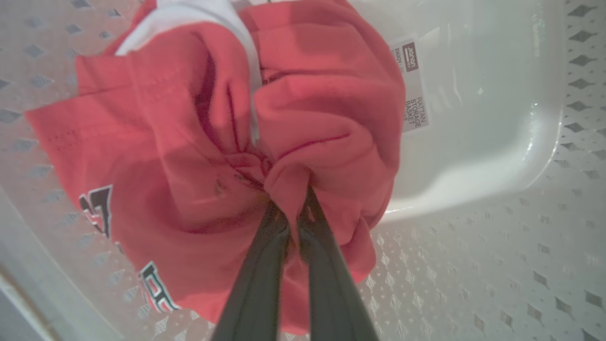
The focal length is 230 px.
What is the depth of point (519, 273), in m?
0.129
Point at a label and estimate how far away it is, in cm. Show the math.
Pixel: (414, 90)
Edges: (402, 37), (417, 129)
Size in the image = sqrt((417 - 402)**2 + (129 - 37)**2) = 93 px
True size ~ 6.1 cm
Distance from the camera = focal length * true size / size in the image = 230 * 6.1 / 93 = 15.1 cm
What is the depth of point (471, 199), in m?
0.173
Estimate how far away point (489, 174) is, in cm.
16.4
